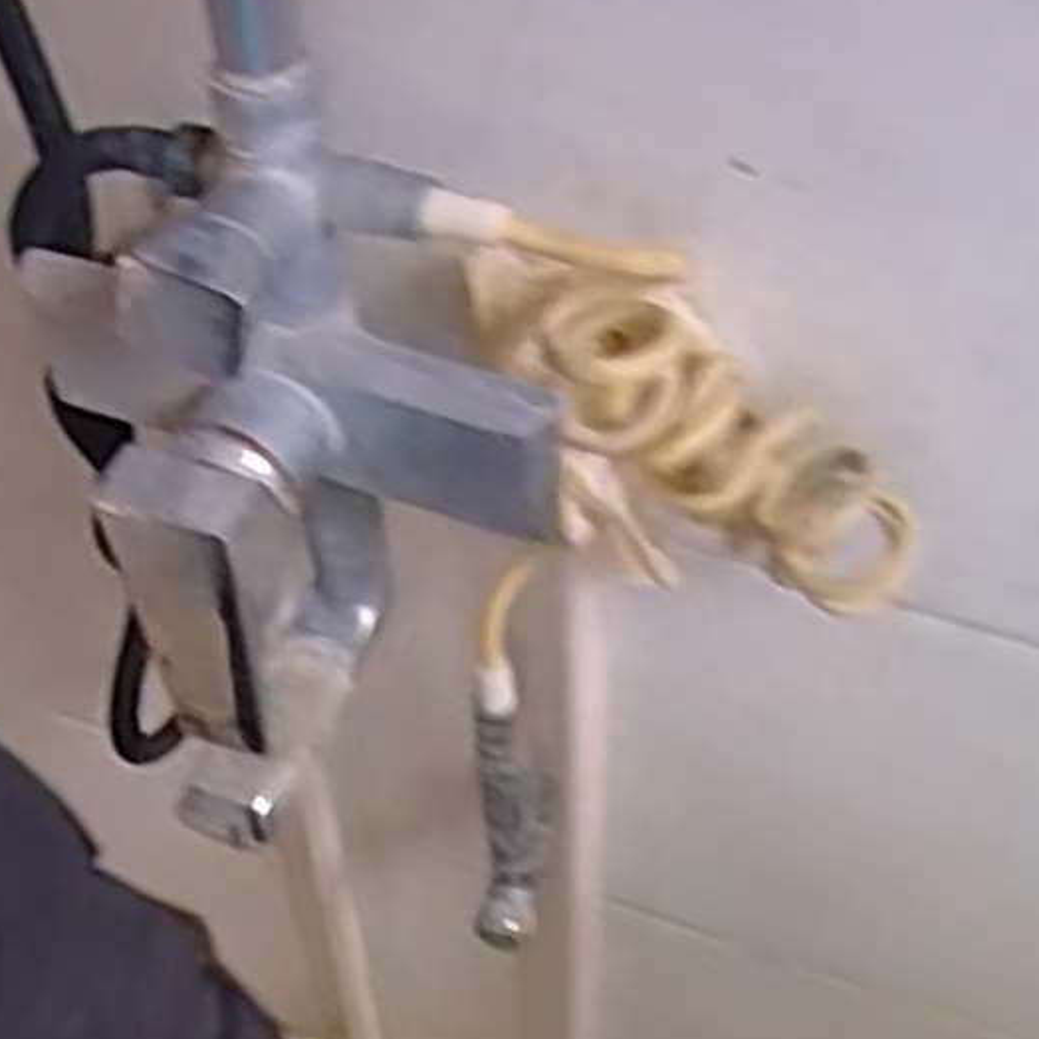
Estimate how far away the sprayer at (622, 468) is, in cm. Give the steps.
Edge pixels: (361, 160), (512, 950)
Physical span ≈ 29.4 cm
Apparent span = √((512 - 361)² + (950 - 160)²) = 804 px
Focal length ≈ 1530 px
Depth = focal length · physical span / apparent span = 1530 · 29.4 / 804 = 55.9 cm
